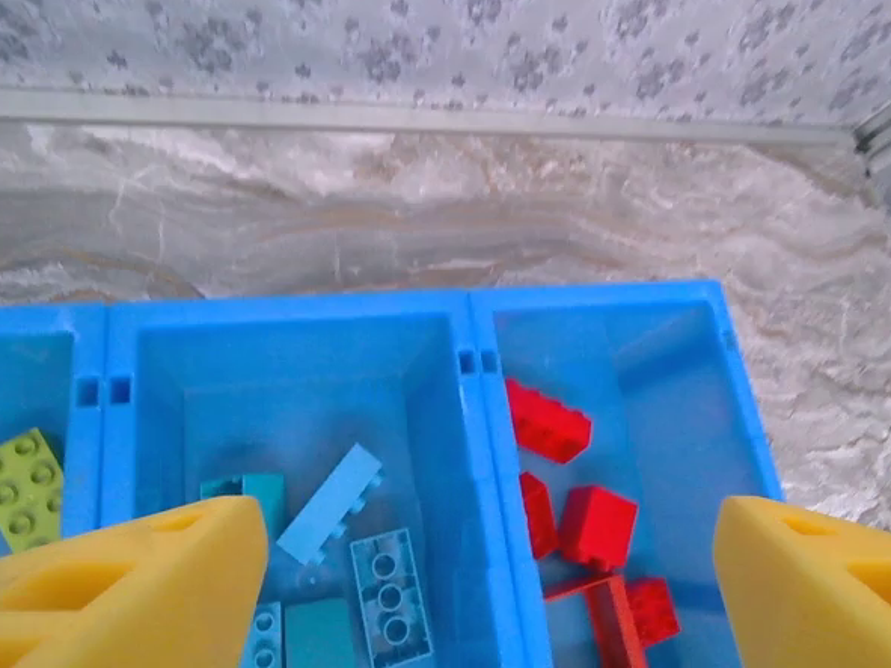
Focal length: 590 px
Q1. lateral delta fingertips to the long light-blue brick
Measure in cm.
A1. left: 8.1

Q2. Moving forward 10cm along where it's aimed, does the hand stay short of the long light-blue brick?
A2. yes

